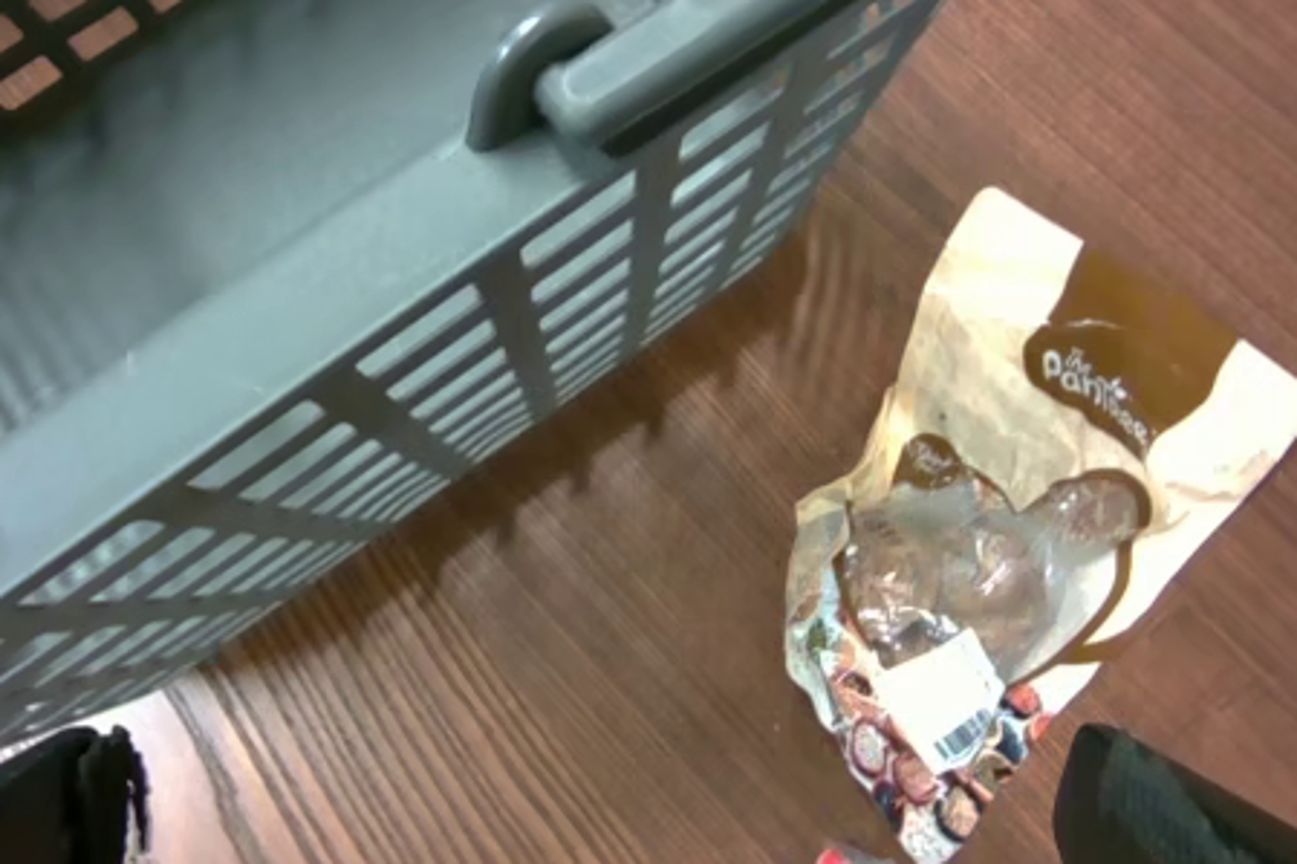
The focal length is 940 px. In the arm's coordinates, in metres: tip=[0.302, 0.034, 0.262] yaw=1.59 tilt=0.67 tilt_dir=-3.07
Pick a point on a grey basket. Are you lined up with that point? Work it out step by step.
Grey basket: at (131, 299)
Going straight down, the gripper lands at: (614, 684)
Offset right in the picture ≈ -0.194 m
Offset up in the picture ≈ 0.150 m
Picture right, in the arm's axes = (cos(yaw), sin(yaw)) = (cos(1.59), sin(1.59)) = (-0.019, 1.000)
Picture up, in the arm's axes = (-sin(yaw), cos(yaw)) = (-1.000, -0.019)
Move = offset right * picture right + offset up * picture up = -0.194 * (-0.019, 1.000) + 0.150 * (-1.000, -0.019) = (-0.146, -0.197) m
New position = tip + move = (0.302, 0.034) + (-0.146, -0.197) = (0.156, -0.163) m
Distance to move = sqrt((-0.146)^2 + (-0.197)^2) = 0.245 m
Lined up (within 0.02 m)? 0.245 >= 0.02, so no
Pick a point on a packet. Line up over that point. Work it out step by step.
Packet: at (1087, 426)
Going straight down, the gripper lands at: (614, 684)
Offset right in the picture ≈ 0.170 m
Offset up in the picture ≈ 0.093 m
Picture right, in the arm's axes = (cos(yaw), sin(yaw)) = (cos(1.59), sin(1.59)) = (-0.019, 1.000)
Picture up, in the arm's axes = (-sin(yaw), cos(yaw)) = (-1.000, -0.019)
Move = offset right * picture right + offset up * picture up = 0.170 * (-0.019, 1.000) + 0.093 * (-1.000, -0.019) = (-0.096, 0.168) m
New position = tip + move = (0.302, 0.034) + (-0.096, 0.168) = (0.206, 0.202) m
Distance to move = sqrt((-0.096)^2 + 0.168^2) = 0.193 m
Already lined up (within 0.02 m)? 0.193 >= 0.02, so no
